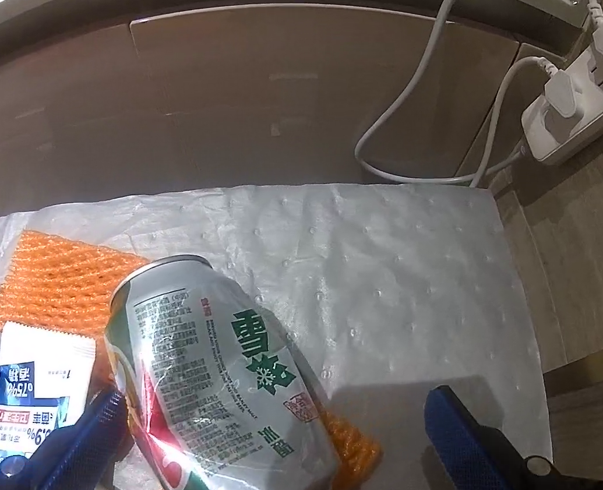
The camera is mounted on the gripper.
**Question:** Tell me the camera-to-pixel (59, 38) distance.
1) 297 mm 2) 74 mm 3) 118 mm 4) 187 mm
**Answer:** 4

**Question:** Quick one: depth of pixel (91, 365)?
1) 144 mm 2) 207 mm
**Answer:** 1

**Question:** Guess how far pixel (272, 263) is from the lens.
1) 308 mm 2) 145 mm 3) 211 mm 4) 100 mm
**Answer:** 3

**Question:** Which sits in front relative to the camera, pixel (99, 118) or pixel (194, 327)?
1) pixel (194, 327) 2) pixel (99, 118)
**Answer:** 1

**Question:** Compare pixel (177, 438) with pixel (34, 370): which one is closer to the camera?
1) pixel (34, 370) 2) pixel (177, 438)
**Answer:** 2

